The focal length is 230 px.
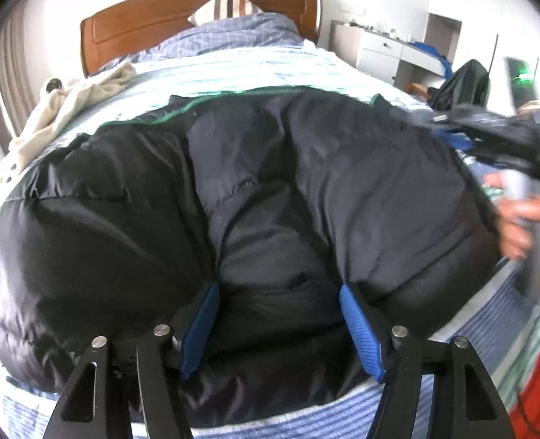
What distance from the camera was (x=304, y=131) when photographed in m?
0.16

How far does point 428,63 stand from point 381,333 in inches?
93.95

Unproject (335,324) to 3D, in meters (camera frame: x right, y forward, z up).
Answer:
(0.032, 0.100, -0.051)

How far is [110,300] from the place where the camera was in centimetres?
8.4

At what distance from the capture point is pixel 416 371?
0.04m

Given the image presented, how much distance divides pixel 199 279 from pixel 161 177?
0.258 feet

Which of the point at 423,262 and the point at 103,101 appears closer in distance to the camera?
the point at 423,262

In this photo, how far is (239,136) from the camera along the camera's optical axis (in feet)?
0.50

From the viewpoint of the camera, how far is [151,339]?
62mm

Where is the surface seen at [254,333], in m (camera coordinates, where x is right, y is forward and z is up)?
(-0.007, 0.091, -0.050)

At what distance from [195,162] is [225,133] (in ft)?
0.10

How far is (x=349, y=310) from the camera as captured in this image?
0.307 ft

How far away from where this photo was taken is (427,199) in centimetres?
11.5

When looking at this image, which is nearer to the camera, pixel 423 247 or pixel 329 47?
pixel 423 247

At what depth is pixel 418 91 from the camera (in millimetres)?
1431

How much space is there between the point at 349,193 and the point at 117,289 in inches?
5.47

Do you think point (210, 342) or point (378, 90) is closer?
point (210, 342)
